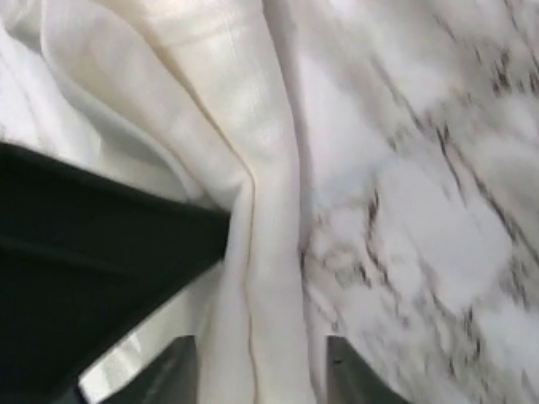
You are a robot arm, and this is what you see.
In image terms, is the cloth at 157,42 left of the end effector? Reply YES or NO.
YES.
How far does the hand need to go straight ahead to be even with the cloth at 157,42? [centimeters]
Approximately 8.1 centimeters.
